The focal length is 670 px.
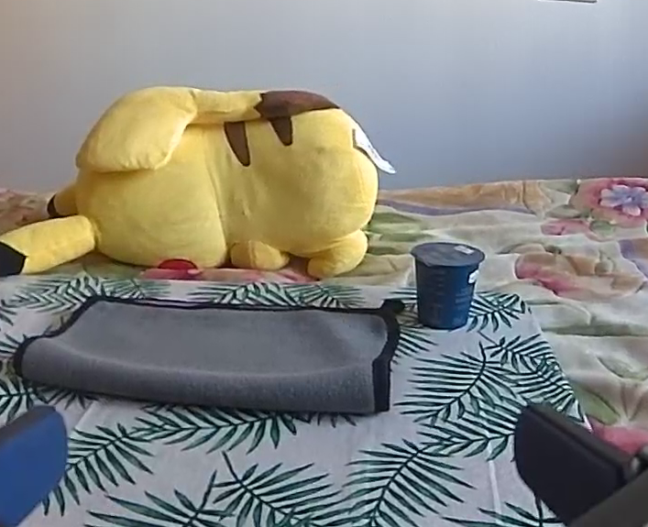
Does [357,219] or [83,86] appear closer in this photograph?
[357,219]

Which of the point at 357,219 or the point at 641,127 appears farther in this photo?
the point at 641,127

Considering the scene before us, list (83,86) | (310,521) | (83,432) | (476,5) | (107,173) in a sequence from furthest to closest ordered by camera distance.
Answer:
(83,86) → (476,5) → (107,173) → (83,432) → (310,521)

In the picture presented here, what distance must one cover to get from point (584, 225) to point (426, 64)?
0.875 m

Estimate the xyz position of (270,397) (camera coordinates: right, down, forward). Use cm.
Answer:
(-3.6, 9.3, 46.5)

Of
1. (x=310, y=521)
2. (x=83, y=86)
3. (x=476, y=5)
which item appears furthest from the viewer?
(x=83, y=86)

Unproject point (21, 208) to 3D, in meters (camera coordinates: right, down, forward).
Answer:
(-0.492, -0.089, 1.030)

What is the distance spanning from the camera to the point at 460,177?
5.820 ft

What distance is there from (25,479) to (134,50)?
1.804 m

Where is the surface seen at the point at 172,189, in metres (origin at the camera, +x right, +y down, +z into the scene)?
(-0.176, -0.086, 0.777)

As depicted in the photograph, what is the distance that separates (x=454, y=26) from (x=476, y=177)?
15.86 inches

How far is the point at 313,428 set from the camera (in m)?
0.450

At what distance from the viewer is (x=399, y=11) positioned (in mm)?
1652

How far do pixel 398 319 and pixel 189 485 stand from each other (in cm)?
29.4

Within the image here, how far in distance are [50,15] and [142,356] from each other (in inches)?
61.12

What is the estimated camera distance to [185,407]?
473 millimetres

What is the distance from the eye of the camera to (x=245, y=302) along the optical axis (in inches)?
25.88

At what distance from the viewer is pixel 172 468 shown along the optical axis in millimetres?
401

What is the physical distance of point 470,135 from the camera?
5.697ft

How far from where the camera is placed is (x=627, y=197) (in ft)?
3.267

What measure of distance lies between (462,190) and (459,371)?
22.37 inches

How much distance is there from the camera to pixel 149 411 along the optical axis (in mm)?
465

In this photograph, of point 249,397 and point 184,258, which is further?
point 184,258
